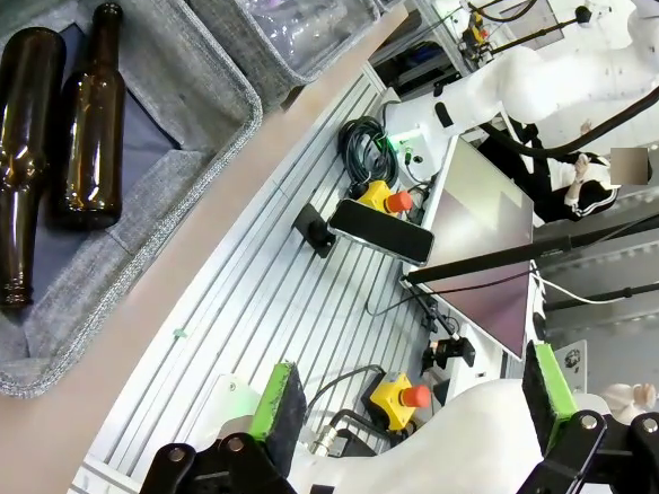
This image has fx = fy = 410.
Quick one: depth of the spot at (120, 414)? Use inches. 15.3 inches
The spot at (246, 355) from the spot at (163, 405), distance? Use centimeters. 14.0 centimeters
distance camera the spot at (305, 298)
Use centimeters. 63.9 centimeters
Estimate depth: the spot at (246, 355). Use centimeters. 53.5 centimeters
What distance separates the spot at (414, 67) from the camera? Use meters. 2.265 meters
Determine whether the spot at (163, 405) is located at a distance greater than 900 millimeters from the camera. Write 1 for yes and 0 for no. 0
